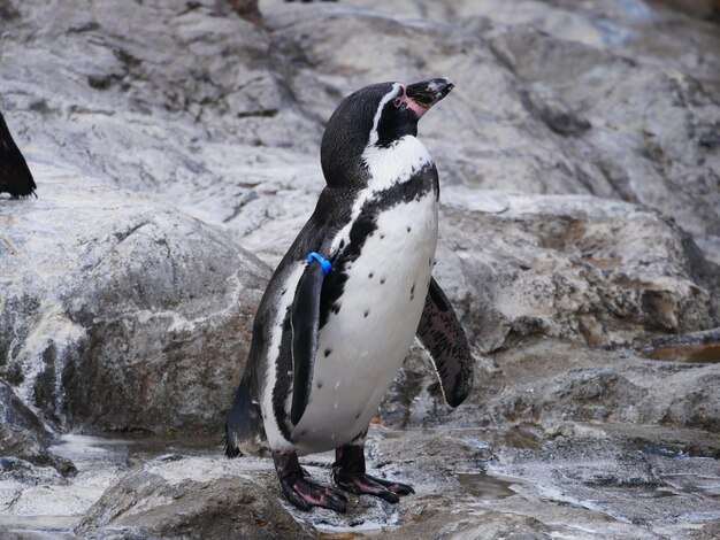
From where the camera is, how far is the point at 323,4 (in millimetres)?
21266

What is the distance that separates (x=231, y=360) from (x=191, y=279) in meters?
0.42

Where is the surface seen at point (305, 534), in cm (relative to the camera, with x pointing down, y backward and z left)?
(73, -650, 15)

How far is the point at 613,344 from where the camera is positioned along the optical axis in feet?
39.8

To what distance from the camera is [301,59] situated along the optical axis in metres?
19.4

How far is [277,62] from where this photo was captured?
18.3 meters

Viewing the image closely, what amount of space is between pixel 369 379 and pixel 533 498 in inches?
29.2

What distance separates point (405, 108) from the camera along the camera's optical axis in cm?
723

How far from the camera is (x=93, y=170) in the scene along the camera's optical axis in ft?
44.4

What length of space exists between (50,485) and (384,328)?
50.6 inches

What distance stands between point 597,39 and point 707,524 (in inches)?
735

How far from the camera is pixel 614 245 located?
13602 millimetres

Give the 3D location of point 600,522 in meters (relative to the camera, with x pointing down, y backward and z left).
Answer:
(0.70, -6.57, -0.67)

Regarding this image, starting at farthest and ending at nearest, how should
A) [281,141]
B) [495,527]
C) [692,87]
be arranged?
[692,87] > [281,141] > [495,527]

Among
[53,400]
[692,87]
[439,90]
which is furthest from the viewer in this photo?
[692,87]

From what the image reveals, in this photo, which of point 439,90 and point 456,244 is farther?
point 456,244

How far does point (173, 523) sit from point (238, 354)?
13.6 feet

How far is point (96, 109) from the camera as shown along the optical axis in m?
14.9

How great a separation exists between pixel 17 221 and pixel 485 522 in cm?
465

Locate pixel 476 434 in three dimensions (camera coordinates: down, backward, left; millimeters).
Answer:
(662, -9469, -468)

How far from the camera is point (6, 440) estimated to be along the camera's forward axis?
7973mm

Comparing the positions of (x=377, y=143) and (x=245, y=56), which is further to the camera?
(x=245, y=56)

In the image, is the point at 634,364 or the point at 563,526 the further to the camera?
the point at 634,364
